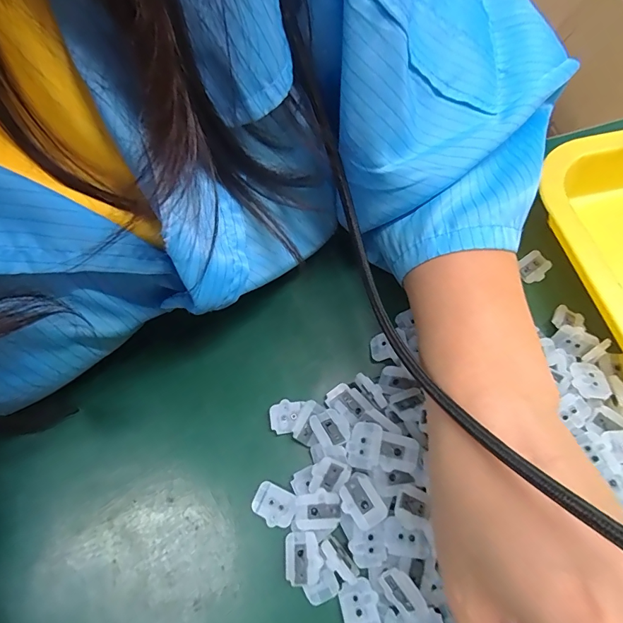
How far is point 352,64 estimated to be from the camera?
17.0cm

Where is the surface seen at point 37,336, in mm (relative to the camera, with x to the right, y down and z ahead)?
(-115, 10, 169)

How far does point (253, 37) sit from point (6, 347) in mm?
154

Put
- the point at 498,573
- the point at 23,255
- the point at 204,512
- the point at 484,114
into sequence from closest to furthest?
the point at 498,573
the point at 23,255
the point at 484,114
the point at 204,512

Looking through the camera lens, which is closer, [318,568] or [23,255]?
[23,255]

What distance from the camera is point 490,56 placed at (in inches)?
8.40

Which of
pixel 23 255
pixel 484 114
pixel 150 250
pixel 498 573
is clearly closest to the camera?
pixel 498 573

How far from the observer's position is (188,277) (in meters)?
0.163

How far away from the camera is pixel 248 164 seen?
186 mm

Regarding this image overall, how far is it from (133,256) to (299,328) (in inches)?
4.21

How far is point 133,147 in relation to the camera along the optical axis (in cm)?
15.4

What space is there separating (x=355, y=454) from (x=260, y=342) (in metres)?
0.086

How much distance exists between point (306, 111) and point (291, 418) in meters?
0.154

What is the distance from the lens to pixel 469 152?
0.199m

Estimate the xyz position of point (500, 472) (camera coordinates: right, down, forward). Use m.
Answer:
(0.065, 0.055, 0.139)

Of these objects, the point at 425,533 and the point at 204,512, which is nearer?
the point at 425,533

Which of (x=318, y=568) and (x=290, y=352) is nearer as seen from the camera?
(x=318, y=568)

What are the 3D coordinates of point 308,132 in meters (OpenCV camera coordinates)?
(-0.002, -0.088, 0.198)

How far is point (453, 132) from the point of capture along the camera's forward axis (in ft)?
0.654

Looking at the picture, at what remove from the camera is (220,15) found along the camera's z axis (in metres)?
0.144

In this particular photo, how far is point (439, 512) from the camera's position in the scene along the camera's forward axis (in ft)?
0.500

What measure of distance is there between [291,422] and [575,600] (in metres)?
0.135

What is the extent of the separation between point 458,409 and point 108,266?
152 millimetres
